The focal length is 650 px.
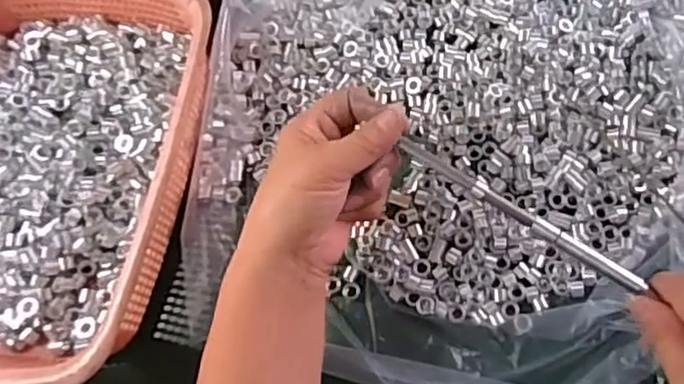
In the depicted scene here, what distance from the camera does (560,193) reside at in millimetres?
448

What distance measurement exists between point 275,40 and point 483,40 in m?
0.17

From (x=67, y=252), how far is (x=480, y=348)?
29.7 cm

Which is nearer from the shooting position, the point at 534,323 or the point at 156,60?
the point at 534,323

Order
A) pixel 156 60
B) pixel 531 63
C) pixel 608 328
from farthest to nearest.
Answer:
pixel 156 60, pixel 531 63, pixel 608 328

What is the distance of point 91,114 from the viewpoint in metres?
0.54

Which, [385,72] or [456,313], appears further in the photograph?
[385,72]

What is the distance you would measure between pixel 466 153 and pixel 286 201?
0.16m

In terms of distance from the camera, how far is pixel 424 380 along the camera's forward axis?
43.4cm

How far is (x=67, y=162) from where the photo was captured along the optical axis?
51.9 cm

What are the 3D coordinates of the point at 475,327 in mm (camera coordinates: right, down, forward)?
(93, 93, 444)

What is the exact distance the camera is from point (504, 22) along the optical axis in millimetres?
489

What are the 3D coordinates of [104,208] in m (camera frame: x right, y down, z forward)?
(-0.166, 0.010, 0.511)

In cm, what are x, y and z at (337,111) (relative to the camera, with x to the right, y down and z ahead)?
(-0.1, -5.2, 41.5)

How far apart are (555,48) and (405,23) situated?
12.6cm

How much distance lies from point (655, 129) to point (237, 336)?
31.3cm

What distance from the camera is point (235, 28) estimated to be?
20.51 inches

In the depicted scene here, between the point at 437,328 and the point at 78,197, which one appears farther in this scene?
the point at 78,197

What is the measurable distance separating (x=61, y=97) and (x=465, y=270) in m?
0.34

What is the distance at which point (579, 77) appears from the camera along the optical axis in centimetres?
45.8

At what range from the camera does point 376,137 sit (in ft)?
1.28

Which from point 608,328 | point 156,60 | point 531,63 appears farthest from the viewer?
point 156,60

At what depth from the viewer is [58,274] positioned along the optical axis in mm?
504
